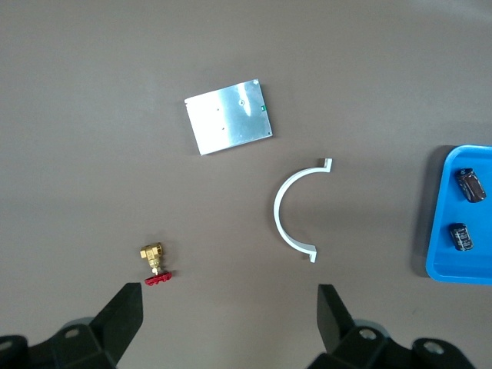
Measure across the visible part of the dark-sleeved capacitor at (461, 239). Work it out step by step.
Real span ≈ 5.2 cm
Edges: (456, 223), (465, 250)
Span in the image = sqrt((465 - 456)^2 + (250 - 223)^2) = 28 px
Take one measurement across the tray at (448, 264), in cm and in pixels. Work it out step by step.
Real span ≈ 26.2 cm
Edges: (458, 147), (458, 282)
Span in the image = 282 - 147 = 135 px
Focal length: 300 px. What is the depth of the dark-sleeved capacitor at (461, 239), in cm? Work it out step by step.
Depth = focal length * real span / span in the image = 300 * 5.2 / 28 = 55.7 cm
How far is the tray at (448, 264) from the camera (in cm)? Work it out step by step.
Depth = focal length * real span / span in the image = 300 * 26.2 / 135 = 58.2 cm
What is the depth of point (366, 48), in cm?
53.0
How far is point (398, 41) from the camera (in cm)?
52.8
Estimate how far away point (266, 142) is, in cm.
55.6
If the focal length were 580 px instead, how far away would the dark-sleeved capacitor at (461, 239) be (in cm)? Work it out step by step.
Depth = focal length * real span / span in the image = 580 * 5.2 / 28 = 107.7 cm
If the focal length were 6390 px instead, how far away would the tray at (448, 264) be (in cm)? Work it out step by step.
Depth = focal length * real span / span in the image = 6390 * 26.2 / 135 = 1240.1 cm
